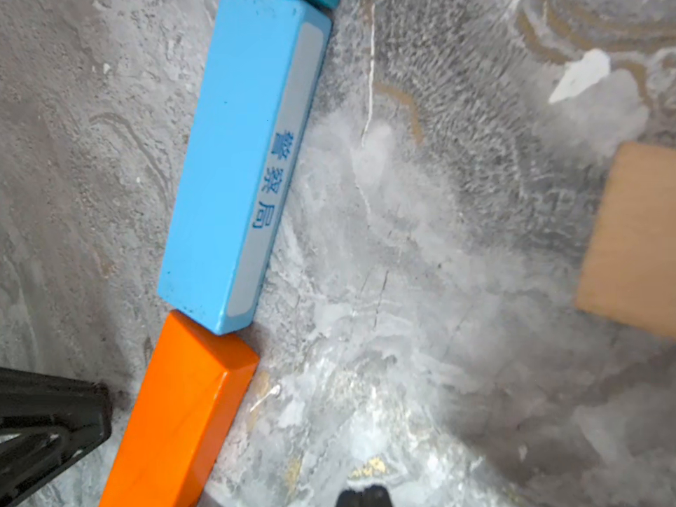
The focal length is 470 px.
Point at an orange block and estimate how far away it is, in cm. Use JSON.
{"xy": [199, 374], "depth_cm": 13.7}
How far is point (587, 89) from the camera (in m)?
0.099
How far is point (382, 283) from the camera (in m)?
0.124
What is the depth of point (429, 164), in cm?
11.7
